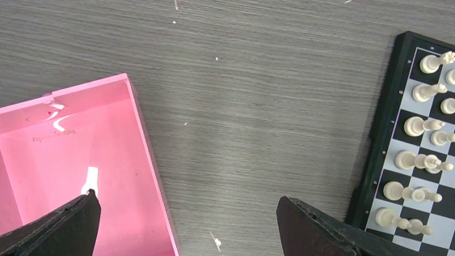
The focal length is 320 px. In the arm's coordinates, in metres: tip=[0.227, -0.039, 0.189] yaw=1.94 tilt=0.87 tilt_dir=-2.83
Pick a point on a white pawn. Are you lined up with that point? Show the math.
White pawn: pixel (423, 92)
Where the gripper would land if lowered vertically: (180, 182)
Error right in the picture ~ 0.237 m
Error up in the picture ~ 0.088 m
Picture right, in the arm's axes = (cos(yaw), sin(yaw)) = (cos(1.94), sin(1.94)) = (-0.361, 0.933)
Picture up, in the arm's axes = (-sin(yaw), cos(yaw)) = (-0.933, -0.361)
Move = error right * picture right + error up * picture up = 0.237 * (-0.361, 0.933) + 0.088 * (-0.933, -0.361) = (-0.168, 0.189) m
Target = tip + move = (0.227, -0.039) + (-0.168, 0.189) = (0.059, 0.150) m
Distance to move = sqrt((-0.168)**2 + 0.189**2) = 0.253 m
Lined up (within 0.02 m)? 0.253 >= 0.02, so no
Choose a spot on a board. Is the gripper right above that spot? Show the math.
Board: pixel (396, 104)
Where the gripper would land if lowered vertically: (180, 182)
Error right in the picture ~ 0.218 m
Error up in the picture ~ 0.078 m
Picture right, in the arm's axes = (cos(yaw), sin(yaw)) = (cos(1.94), sin(1.94)) = (-0.361, 0.933)
Picture up, in the arm's axes = (-sin(yaw), cos(yaw)) = (-0.933, -0.361)
Move = error right * picture right + error up * picture up = 0.218 * (-0.361, 0.933) + 0.078 * (-0.933, -0.361) = (-0.151, 0.175) m
Target = tip + move = (0.227, -0.039) + (-0.151, 0.175) = (0.076, 0.136) m
Distance to move = sqrt((-0.151)**2 + 0.175**2) = 0.231 m
Lined up (within 0.02 m)? 0.231 >= 0.02, so no
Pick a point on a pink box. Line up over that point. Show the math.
Pink box: pixel (24, 157)
Where the gripper would land if lowered vertically: (180, 182)
Error right in the picture ~ -0.153 m
Error up in the picture ~ 0.025 m
Picture right, in the arm's axes = (cos(yaw), sin(yaw)) = (cos(1.94), sin(1.94)) = (-0.361, 0.933)
Picture up, in the arm's axes = (-sin(yaw), cos(yaw)) = (-0.933, -0.361)
Move = error right * picture right + error up * picture up = -0.153 * (-0.361, 0.933) + 0.025 * (-0.933, -0.361) = (0.032, -0.152) m
Target = tip + move = (0.227, -0.039) + (0.032, -0.152) = (0.259, -0.191) m
Distance to move = sqrt(0.032**2 + (-0.152)**2) = 0.155 m
Lined up to begin with (within 0.02 m)? 0.155 >= 0.02, so no
